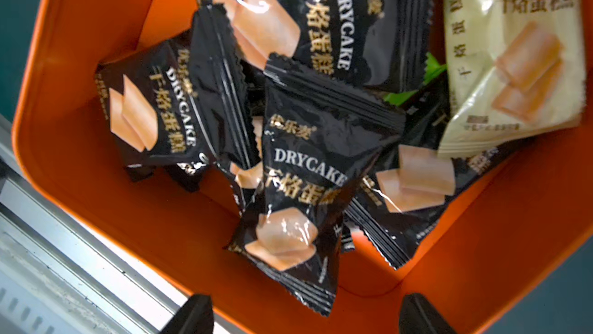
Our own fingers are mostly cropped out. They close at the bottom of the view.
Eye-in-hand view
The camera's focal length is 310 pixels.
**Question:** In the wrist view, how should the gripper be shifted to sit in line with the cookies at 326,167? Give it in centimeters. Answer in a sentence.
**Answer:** In the plane at right angles to the fingers, the tool must move to align with the cookies at 326,167 by 1.2 centimetres right and 3.0 centimetres up.

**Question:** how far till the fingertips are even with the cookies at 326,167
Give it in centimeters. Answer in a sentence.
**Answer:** The axial distance from the jaws to the cookies at 326,167 is 3.5 centimetres.

